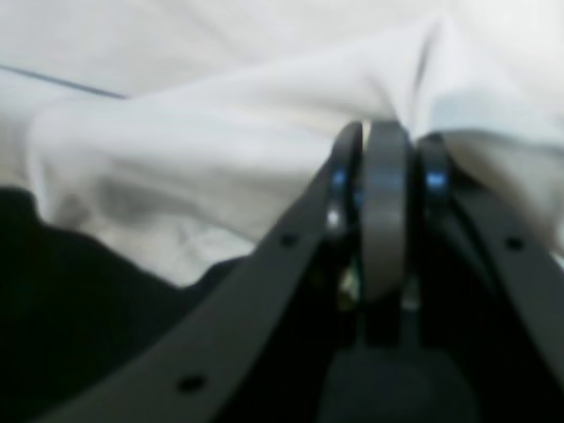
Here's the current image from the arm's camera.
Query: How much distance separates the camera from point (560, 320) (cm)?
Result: 6.3 cm
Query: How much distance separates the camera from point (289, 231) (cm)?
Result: 9.1 cm
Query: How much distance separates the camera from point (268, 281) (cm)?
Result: 7.9 cm
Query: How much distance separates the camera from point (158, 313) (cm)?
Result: 23.8 cm
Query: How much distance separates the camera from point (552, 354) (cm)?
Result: 5.7 cm
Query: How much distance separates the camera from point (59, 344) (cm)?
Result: 26.7 cm
